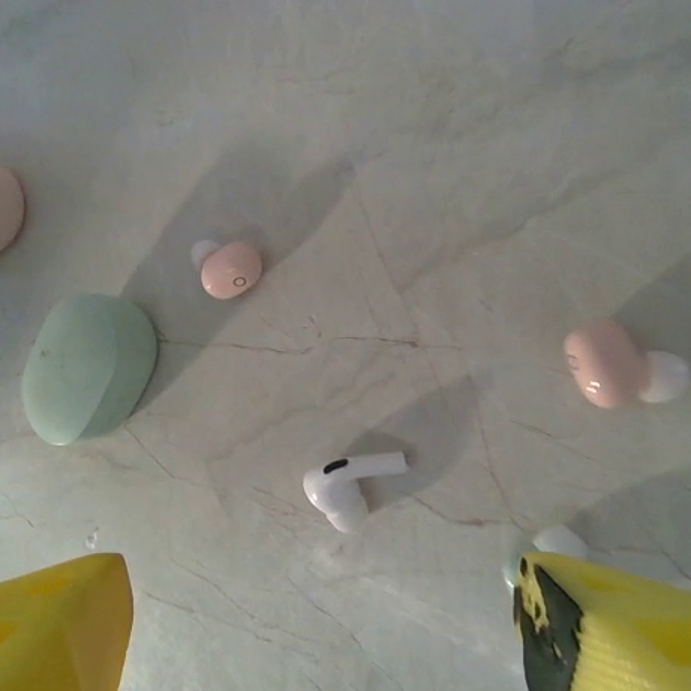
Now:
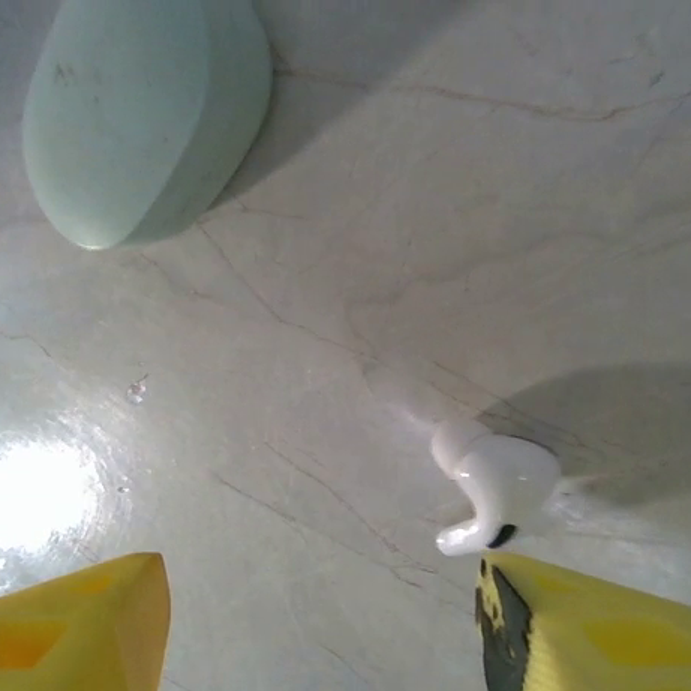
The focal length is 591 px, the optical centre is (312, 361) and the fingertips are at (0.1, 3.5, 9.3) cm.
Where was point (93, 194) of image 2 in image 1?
[61, 413]
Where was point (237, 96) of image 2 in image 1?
[135, 356]
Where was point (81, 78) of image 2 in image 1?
[54, 356]
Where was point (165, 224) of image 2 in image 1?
[102, 426]
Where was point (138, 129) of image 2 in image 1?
[83, 378]
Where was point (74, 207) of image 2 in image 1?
[49, 423]
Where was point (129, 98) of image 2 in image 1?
[78, 363]
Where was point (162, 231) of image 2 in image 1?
[101, 431]
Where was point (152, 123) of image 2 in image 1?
[90, 374]
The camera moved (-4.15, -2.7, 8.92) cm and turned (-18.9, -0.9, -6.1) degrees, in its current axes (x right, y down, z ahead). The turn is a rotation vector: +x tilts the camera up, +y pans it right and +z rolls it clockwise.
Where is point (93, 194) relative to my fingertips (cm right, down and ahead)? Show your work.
Same point in image 1: (61, 413)
Lens distortion: small
Without the rotation = (61, 413) rotated by (18.9, 0.9, 6.1) degrees = (70, 188)
Shift in x = 70 - 93 = -23 px
Pixels from centre = 70 - 312 = -242 px
Depth = (focal length * move right - pixels from centre * move ahead) / shift = (591 * (-4.15) - (-242) * 8.92) / (-23) = (-2452.65 - (-2158.64)) / (-23) = -294.01 / (-23) = 12.8 cm
Right of the camera = (x - centre x) * depth / focal length = (93 - 312) * 12.8 / 591 = -4.7 cm
Down from the camera = (y - centre y) * depth / focal length = (194 - 361) * 12.8 / 591 = -3.6 cm
Offset = (right, down, depth) - fingertips = (-4.7, -3.6, 12.8) - (0.1, 3.5, 9.3) = (-4.8, -7.1, 3.5) cm
Between the fingers? no
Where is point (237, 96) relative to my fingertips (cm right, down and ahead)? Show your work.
Same point in image 1: (135, 356)
Lens distortion: small
Without the rotation = (135, 356) rotated by (18.9, 0.9, 6.1) degrees = (146, 134)
Shift in x = 146 - 237 = -91 px
Pixels from centre = 146 - 312 = -166 px
Depth = (focal length * move right - pixels from centre * move ahead) / shift = (591 * (-4.15) - (-166) * 8.92) / (-91) = (-2452.65 - (-1480.72)) / (-91) = -971.93 / (-91) = 10.7 cm
Right of the camera = (x - centre x) * depth / focal length = (237 - 312) * 10.7 / 591 = -1.4 cm
Down from the camera = (y - centre y) * depth / focal length = (96 - 361) * 10.7 / 591 = -4.8 cm
Offset = (right, down, depth) - fingertips = (-1.4, -4.8, 10.7) - (0.1, 3.5, 9.3) = (-1.5, -8.3, 1.4) cm
Between the fingers? no
